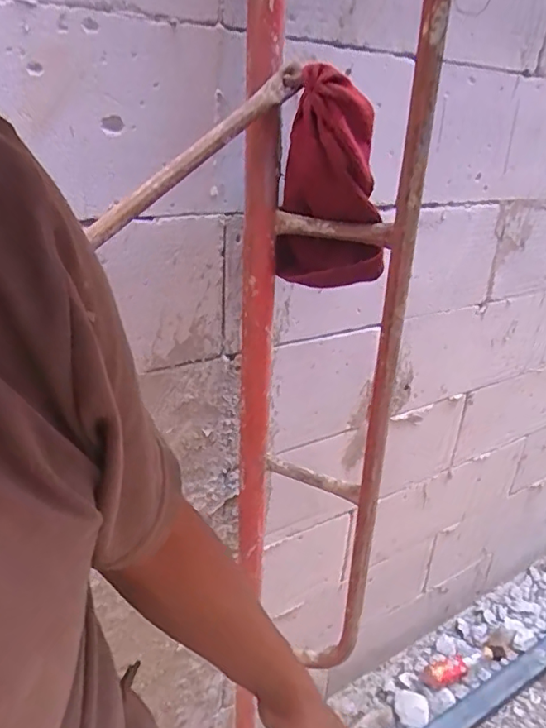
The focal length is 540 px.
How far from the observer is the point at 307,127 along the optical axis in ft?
1.854

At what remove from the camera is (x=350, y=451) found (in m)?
1.001

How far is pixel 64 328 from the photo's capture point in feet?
0.574

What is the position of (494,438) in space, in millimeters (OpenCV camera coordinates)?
(513, 172, 1254)

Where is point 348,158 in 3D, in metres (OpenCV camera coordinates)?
(0.079, -0.214, 0.562)

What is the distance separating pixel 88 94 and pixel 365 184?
0.292 m

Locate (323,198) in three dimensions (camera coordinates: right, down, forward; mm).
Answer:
(56, -185, 602)

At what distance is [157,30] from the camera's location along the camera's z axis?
21.21 inches

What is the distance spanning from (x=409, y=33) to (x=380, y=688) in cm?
138.6

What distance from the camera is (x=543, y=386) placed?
1.272m

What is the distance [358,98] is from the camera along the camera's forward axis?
537 millimetres

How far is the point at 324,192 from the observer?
59.6cm

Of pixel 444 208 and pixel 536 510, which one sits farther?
pixel 536 510

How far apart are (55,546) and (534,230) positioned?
107.5cm

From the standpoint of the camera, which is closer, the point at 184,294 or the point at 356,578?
the point at 184,294

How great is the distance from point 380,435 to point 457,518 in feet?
2.462

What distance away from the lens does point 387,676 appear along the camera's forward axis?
4.472ft

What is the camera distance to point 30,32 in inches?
19.09

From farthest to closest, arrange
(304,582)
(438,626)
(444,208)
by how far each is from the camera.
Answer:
(438,626)
(304,582)
(444,208)

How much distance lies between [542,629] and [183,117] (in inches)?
61.46

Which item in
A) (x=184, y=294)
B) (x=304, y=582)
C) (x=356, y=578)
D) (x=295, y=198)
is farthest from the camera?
(x=304, y=582)

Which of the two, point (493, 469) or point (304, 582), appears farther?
point (493, 469)

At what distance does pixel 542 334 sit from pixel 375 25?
77.7 centimetres
